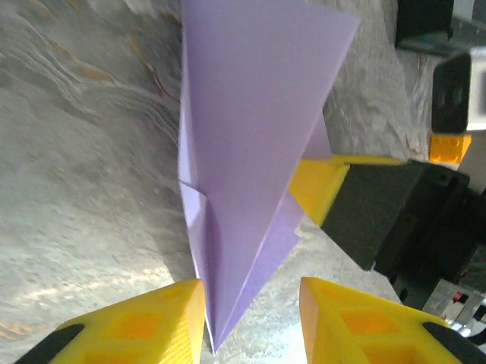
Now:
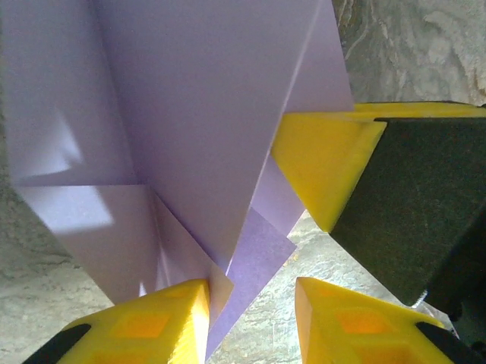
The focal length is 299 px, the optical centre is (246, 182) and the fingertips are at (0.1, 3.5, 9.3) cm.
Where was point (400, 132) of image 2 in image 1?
[357, 171]
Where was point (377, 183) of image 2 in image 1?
[346, 198]
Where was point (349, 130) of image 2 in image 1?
[331, 169]
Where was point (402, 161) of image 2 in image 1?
[358, 186]
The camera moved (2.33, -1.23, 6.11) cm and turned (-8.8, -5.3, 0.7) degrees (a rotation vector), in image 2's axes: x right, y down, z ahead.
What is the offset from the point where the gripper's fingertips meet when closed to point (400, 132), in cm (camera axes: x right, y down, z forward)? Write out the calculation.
Match in image 1: (357, 171)
Lens distortion: too large to triangulate
Depth by eye ≈ 7.3 cm
Right of the camera = (x - centre x) · depth / focal length = (400 - 246) · 7.3 / 299 = 3.8 cm
Down from the camera = (y - centre y) · depth / focal length = (132 - 182) · 7.3 / 299 = -1.2 cm
From the fingertips = (right, down, depth) - fingertips = (3.8, -1.2, 7.3) - (0.1, 3.5, 9.3) = (3.7, -4.7, -2.0) cm
Would the fingertips close on that exact spot? no
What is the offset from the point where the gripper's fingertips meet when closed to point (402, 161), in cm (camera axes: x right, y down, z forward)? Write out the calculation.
Match in image 1: (358, 186)
Lens distortion: too large to triangulate
Depth by eye ≈ 7.5 cm
Right of the camera = (x - centre x) · depth / focal length = (402 - 246) · 7.5 / 299 = 3.9 cm
Down from the camera = (y - centre y) · depth / focal length = (161 - 182) · 7.5 / 299 = -0.5 cm
From the fingertips = (right, down, depth) - fingertips = (3.9, -0.5, 7.5) - (0.1, 3.5, 9.3) = (3.8, -4.0, -1.8) cm
Would the fingertips close on that exact spot? no
